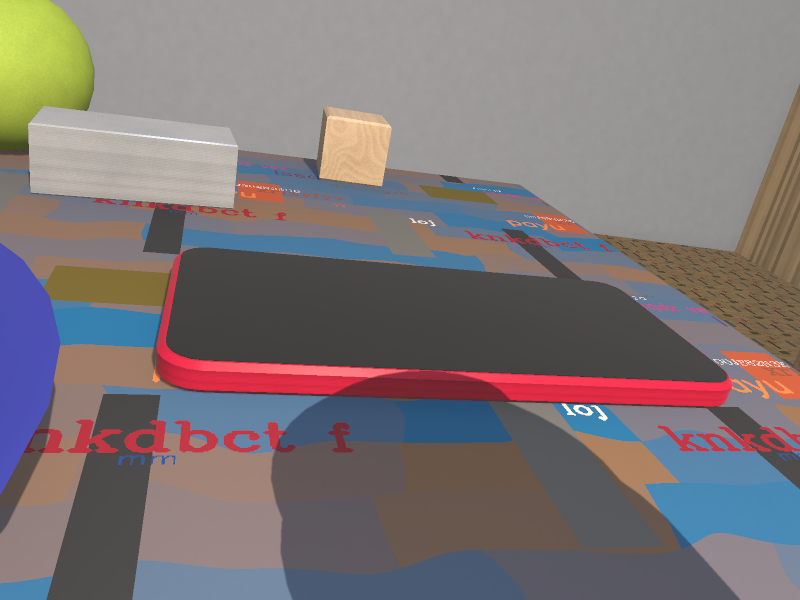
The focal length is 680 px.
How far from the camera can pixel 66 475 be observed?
121mm

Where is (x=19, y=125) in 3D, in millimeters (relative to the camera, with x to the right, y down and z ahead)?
(-157, -72, 280)

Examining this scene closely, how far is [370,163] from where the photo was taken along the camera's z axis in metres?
0.354

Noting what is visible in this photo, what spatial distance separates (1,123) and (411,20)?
3468mm

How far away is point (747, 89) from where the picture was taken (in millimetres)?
3891

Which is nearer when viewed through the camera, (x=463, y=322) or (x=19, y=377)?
(x=19, y=377)

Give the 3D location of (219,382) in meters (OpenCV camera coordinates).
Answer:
(-0.040, 0.018, 0.152)

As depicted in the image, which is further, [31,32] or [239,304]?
[31,32]

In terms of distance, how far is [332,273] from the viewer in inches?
8.36

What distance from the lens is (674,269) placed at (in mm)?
3693

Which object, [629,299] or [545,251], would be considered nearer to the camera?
[629,299]

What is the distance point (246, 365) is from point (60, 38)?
0.207m

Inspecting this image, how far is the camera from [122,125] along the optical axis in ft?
0.880

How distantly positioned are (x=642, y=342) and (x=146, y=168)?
19.3 centimetres

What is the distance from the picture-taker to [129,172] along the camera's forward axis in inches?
10.35

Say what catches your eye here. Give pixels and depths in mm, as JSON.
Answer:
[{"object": "block", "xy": [353, 147], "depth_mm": 350}]

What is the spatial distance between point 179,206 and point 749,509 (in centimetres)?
22.4

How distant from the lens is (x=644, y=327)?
0.217 m
